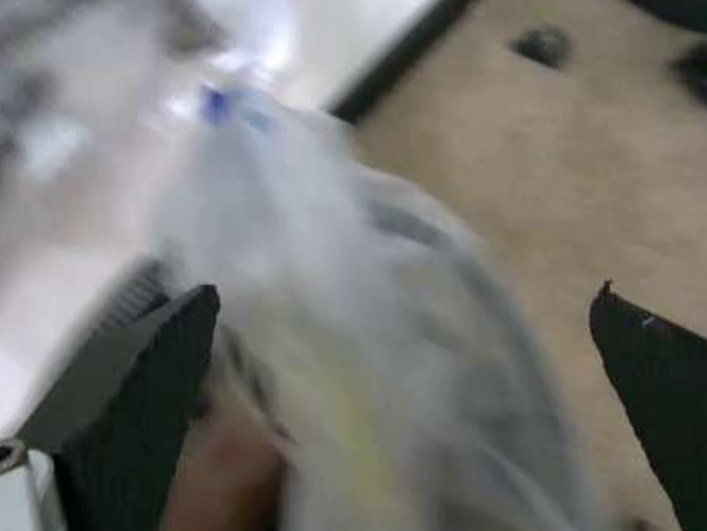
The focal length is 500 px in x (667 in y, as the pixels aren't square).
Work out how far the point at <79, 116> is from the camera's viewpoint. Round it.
0.35 m.
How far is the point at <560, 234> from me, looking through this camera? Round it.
0.55 m.
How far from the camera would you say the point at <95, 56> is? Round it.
0.34 m.
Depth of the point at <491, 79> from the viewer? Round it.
0.66 m.
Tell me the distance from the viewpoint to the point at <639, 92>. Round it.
0.63 m.
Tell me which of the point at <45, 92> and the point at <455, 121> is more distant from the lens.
The point at <455, 121>.
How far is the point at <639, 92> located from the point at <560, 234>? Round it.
0.20 m.
